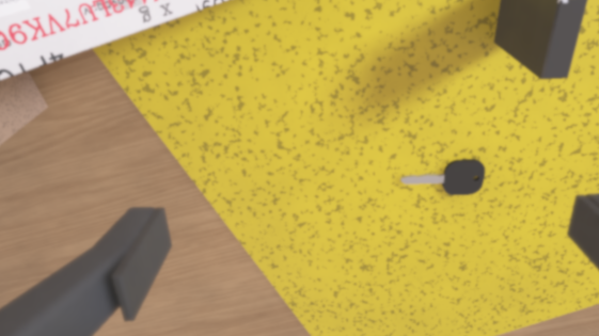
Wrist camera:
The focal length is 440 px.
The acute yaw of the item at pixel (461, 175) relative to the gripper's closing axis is 1°.
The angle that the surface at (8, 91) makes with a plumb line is 0°.
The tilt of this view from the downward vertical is 32°.
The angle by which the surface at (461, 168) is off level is 1°.
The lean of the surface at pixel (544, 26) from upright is 0°.
